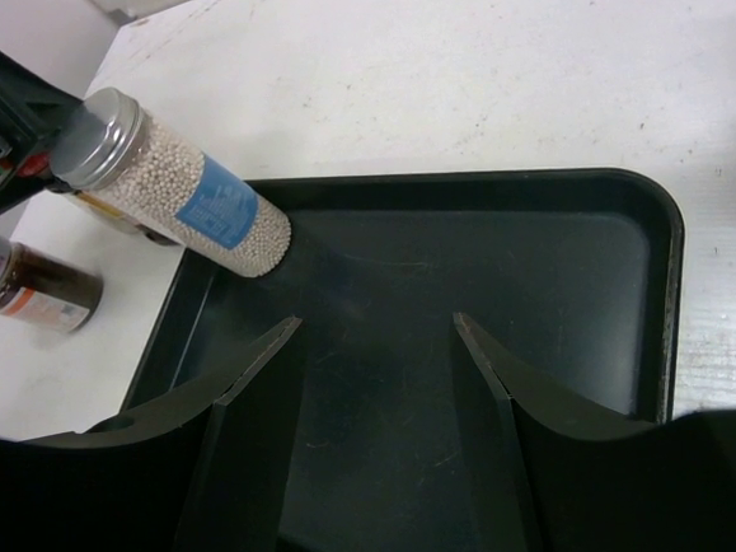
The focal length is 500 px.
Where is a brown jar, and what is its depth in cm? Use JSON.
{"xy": [31, 288], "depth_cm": 41.2}
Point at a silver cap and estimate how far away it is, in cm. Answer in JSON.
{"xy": [95, 143], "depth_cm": 25.9}
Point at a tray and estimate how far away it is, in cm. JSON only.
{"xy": [562, 260], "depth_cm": 27.6}
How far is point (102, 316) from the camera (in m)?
0.453
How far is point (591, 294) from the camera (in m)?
0.261
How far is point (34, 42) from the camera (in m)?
0.688
